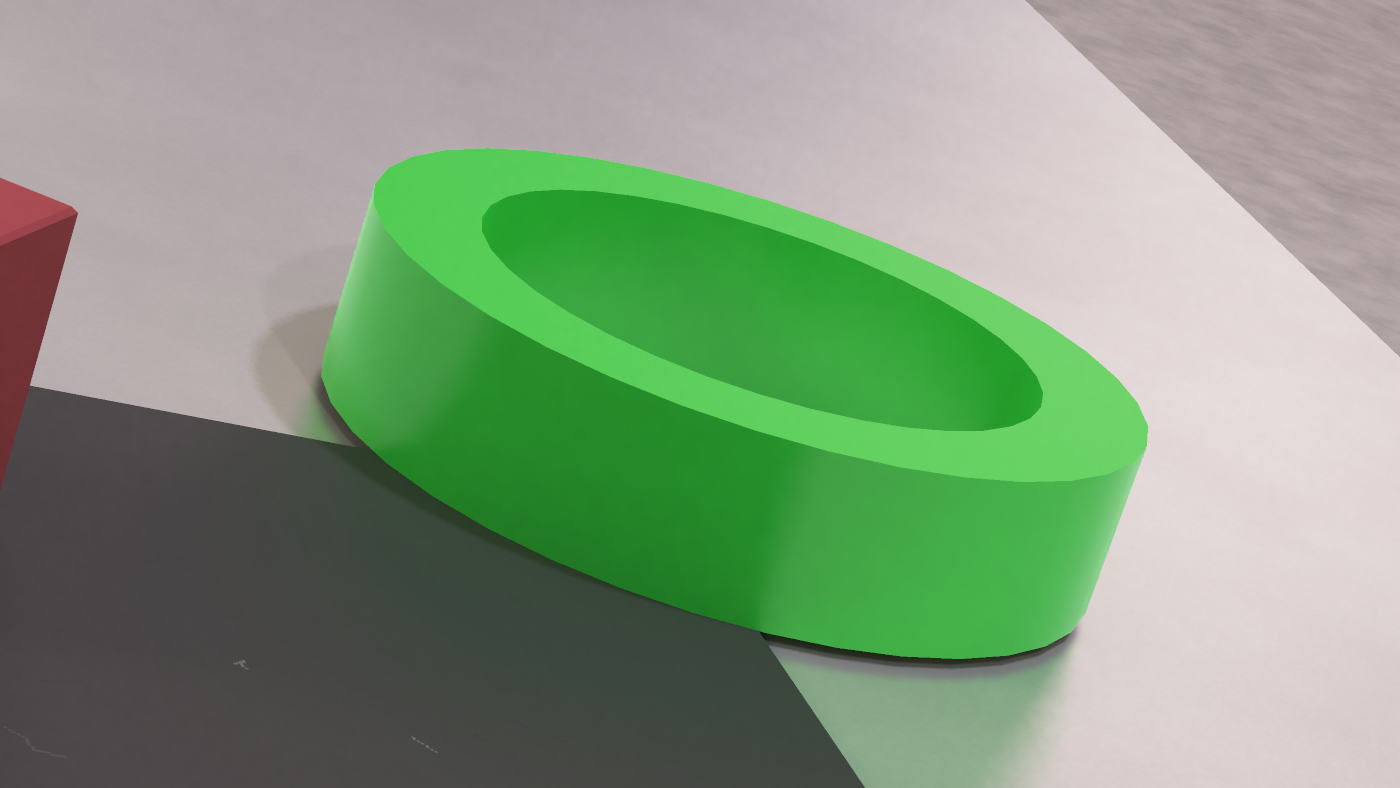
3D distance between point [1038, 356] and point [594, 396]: 3.4 inches
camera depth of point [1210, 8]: 176.3 inches
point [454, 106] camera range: 27.2 inches
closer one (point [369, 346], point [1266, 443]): point [369, 346]
